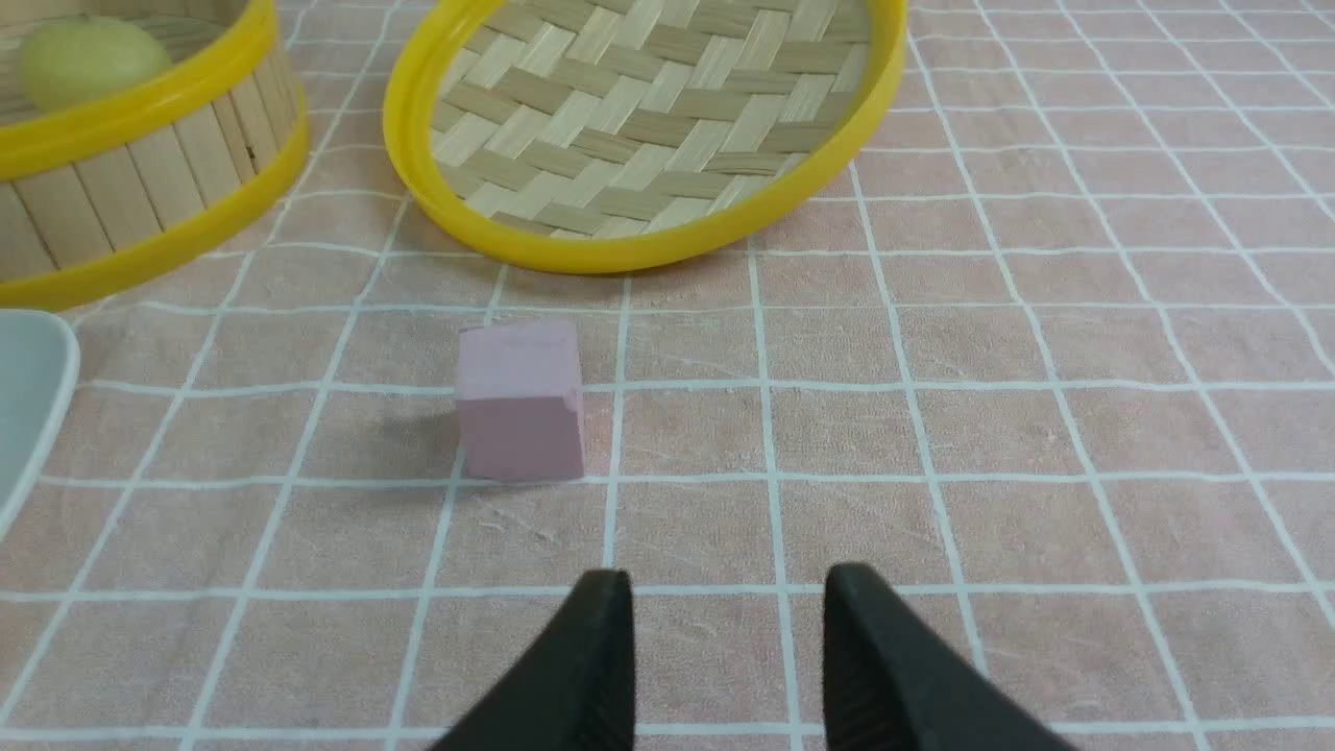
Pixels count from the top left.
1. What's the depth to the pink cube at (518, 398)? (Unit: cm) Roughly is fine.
roughly 27 cm
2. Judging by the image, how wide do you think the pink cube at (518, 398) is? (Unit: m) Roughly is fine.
roughly 0.04 m
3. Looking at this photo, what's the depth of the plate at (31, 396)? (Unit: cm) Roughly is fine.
roughly 30 cm
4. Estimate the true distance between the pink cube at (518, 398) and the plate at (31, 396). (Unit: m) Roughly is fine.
roughly 0.16 m
